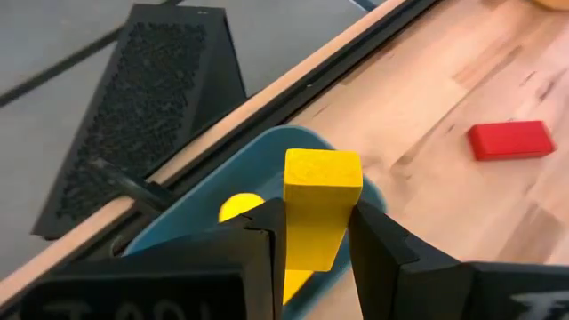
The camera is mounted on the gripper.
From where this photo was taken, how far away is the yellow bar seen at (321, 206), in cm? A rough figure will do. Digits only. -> 10
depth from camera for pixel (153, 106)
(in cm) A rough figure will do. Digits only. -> 60
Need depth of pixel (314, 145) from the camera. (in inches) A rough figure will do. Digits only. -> 8
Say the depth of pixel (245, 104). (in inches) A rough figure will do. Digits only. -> 11
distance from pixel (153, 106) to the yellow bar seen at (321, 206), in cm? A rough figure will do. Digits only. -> 60
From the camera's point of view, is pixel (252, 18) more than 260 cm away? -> no
